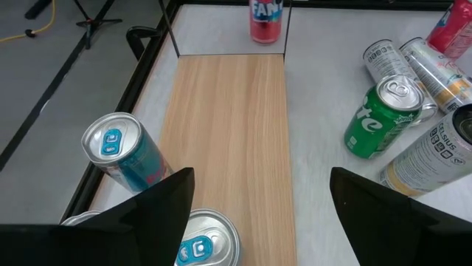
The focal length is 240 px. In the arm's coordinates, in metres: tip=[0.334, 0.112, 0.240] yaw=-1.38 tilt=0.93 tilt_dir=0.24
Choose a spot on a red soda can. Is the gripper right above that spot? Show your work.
Red soda can: at (268, 15)
Spot straight below the gripper: (258, 245)
Gap right in the picture ≈ 0.039 m
Gap up in the picture ≈ 0.406 m
Picture right, in the arm's axes = (cos(yaw), sin(yaw)) = (cos(-1.38), sin(-1.38)) = (0.190, -0.982)
Picture up, in the arm's axes = (-sin(yaw), cos(yaw)) = (0.982, 0.190)
Move = gap right · picture right + gap up · picture up = 0.039 · (0.190, -0.982) + 0.406 · (0.982, 0.190) = (0.406, 0.039) m
Goal = tip + move = (0.334, 0.112) + (0.406, 0.039) = (0.740, 0.151) m
Length of the move = √(0.406² + 0.039²) = 0.408 m
Lined up (within 0.02 m)? 0.408 ≥ 0.02, so no
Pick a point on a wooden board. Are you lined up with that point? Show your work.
Wooden board: at (225, 133)
Spot straight below the gripper: (258, 245)
Gap right in the picture ≈ -0.043 m
Gap up in the picture ≈ 0.157 m
Picture right, in the arm's axes = (cos(yaw), sin(yaw)) = (cos(-1.38), sin(-1.38)) = (0.190, -0.982)
Picture up, in the arm's axes = (-sin(yaw), cos(yaw)) = (0.982, 0.190)
Move = gap right · picture right + gap up · picture up = -0.043 · (0.190, -0.982) + 0.157 · (0.982, 0.190) = (0.146, 0.072) m
Goal = tip + move = (0.334, 0.112) + (0.146, 0.072) = (0.480, 0.184) m
Length of the move = √(0.146² + 0.072²) = 0.163 m
Lined up (within 0.02 m)? 0.163 ≥ 0.02, so no
